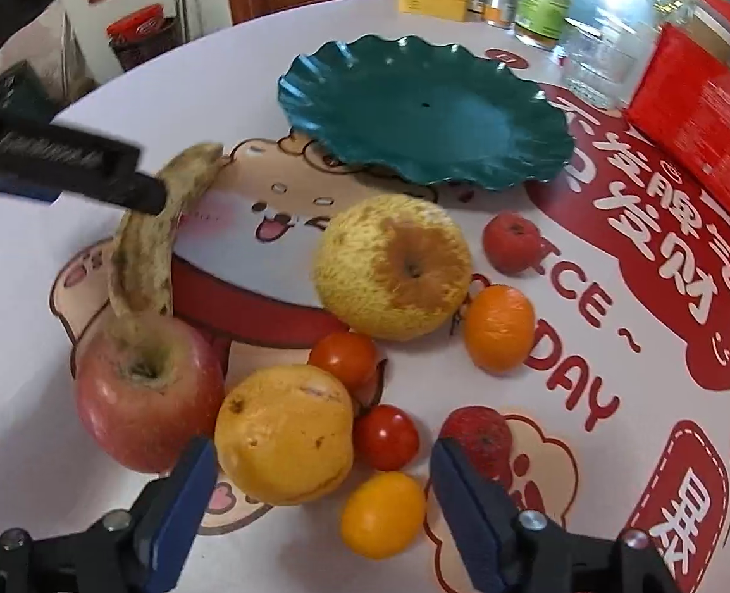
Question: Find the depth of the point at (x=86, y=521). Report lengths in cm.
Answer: ~13.1 cm

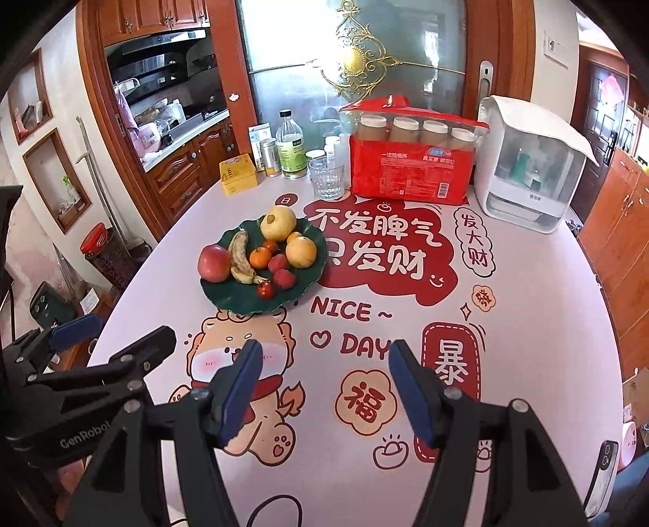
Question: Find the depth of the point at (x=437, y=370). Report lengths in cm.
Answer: ~30.7 cm

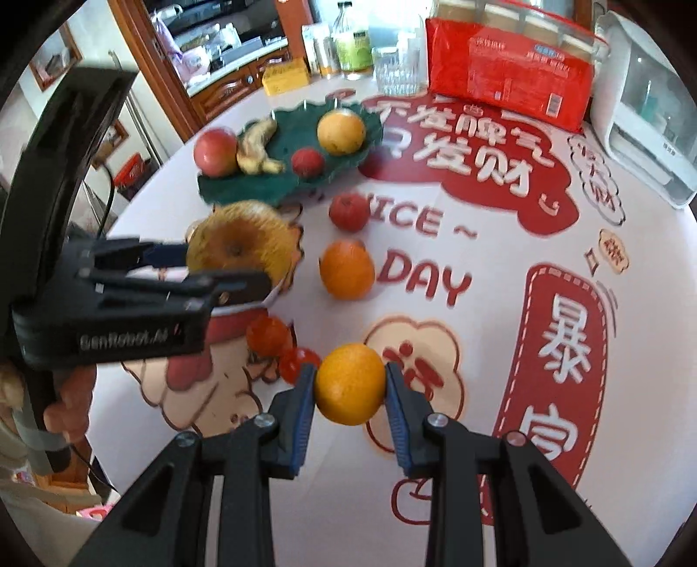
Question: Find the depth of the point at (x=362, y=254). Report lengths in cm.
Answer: ~17.6 cm

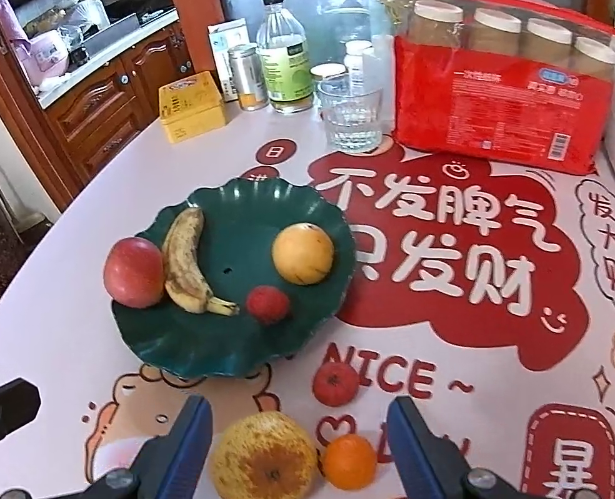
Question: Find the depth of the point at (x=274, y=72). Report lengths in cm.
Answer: ~54.0 cm

